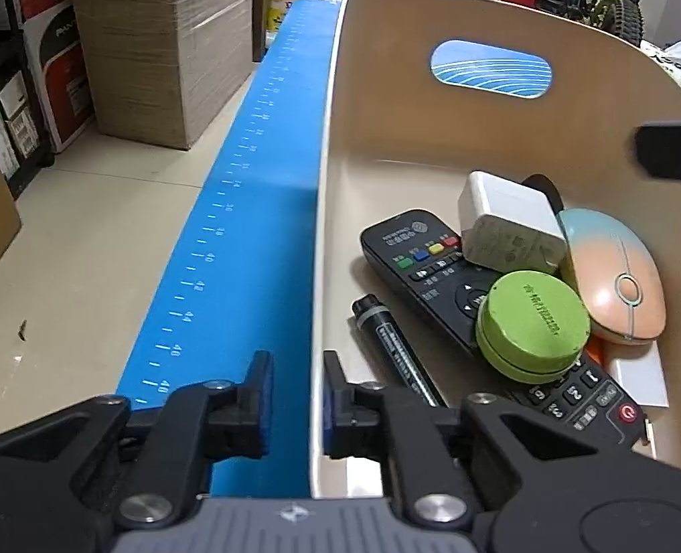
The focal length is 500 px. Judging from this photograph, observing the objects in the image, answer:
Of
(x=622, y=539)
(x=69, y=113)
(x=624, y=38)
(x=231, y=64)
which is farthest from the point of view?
(x=231, y=64)

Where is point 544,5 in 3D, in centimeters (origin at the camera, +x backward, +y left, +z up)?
(-95.2, -48.2, 60.5)

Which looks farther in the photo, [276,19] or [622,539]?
[276,19]

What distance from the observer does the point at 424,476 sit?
2.67 inches

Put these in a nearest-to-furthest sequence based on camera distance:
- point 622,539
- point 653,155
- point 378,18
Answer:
point 622,539 < point 653,155 < point 378,18

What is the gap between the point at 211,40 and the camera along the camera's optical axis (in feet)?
3.12

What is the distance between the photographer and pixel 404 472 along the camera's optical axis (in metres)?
0.07

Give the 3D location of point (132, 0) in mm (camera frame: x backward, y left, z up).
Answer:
(-767, 379, 512)

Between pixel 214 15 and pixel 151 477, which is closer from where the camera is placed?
pixel 151 477

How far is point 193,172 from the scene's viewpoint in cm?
100.0

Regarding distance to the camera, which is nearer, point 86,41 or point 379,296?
point 379,296

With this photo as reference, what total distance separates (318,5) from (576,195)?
1.202 feet

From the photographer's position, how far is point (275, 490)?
19.3 centimetres

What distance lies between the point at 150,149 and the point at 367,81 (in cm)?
88.5

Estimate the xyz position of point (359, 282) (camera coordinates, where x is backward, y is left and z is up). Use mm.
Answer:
(-261, -10, -3)

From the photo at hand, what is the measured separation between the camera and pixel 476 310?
0.23 m

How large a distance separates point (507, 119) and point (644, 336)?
0.17 m

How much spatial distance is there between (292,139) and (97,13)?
2.510 feet

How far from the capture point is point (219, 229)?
10.91 inches

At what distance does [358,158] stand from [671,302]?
215 millimetres

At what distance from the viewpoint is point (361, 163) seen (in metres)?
0.32

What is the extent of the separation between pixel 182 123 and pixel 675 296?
0.97 metres

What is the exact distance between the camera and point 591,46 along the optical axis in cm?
26.6
